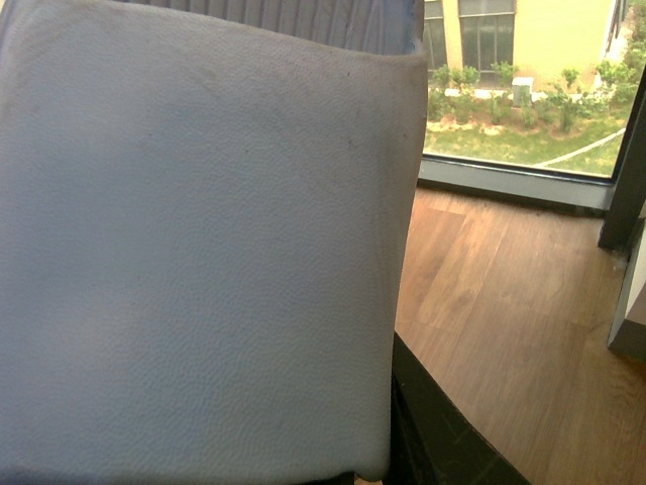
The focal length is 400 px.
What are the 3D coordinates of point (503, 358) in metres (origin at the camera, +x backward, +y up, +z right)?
(-0.729, -0.200, 0.329)

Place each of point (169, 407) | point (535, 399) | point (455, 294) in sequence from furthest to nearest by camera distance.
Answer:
point (455, 294) → point (535, 399) → point (169, 407)

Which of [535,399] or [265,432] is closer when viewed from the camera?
[265,432]

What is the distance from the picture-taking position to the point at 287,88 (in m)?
0.064

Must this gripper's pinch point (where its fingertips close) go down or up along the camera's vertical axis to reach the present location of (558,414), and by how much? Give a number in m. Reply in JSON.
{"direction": "down", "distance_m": 0.245}

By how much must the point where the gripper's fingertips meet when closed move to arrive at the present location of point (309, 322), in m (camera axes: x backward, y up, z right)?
(0.038, 0.010, -0.011)

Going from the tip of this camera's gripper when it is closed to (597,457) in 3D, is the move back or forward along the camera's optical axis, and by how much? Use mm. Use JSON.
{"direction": "forward", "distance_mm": 485}

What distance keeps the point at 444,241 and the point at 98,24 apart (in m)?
0.945

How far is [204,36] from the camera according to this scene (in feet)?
0.207

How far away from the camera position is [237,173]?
62 millimetres

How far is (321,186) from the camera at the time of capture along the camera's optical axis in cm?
6.5

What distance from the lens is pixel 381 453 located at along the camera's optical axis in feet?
0.214

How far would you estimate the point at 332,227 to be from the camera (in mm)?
65

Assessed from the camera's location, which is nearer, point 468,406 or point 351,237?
point 351,237

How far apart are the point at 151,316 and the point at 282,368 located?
2.1 cm

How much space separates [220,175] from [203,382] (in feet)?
0.103

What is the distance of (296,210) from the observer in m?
0.064

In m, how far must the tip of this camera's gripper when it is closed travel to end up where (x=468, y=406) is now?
0.684

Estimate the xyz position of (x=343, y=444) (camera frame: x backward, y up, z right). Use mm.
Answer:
(-60, -29, 3)

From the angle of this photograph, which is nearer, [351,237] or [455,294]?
[351,237]

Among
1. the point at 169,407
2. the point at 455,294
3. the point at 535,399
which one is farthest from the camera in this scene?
the point at 455,294

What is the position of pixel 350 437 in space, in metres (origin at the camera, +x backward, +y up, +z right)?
(-0.061, -0.029, 0.004)

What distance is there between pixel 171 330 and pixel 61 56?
0.047 metres

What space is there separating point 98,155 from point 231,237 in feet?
0.080

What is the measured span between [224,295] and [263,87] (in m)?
0.033

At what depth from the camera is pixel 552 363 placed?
69.7 centimetres

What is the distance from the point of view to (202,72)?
0.205 ft
